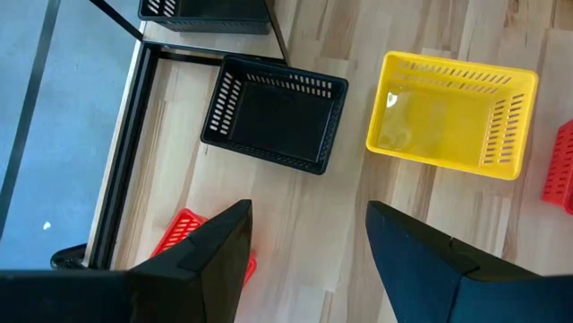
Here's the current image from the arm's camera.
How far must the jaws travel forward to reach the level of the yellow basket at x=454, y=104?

10.3 in ahead.

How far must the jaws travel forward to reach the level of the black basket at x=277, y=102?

11.8 in ahead.

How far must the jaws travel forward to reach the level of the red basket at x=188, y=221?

8.8 in ahead.

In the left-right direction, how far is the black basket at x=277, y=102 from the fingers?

1.0 in to the left.

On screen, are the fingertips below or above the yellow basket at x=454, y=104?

The fingertips appear below the yellow basket at x=454, y=104 in the photo.

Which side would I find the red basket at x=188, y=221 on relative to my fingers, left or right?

left

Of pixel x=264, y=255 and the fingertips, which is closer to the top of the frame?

The fingertips are nearer the top of the frame than pixel x=264, y=255.

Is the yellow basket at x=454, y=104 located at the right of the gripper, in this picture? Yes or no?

yes

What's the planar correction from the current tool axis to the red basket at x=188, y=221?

Move 5.4 in to the left and 5.4 in down.

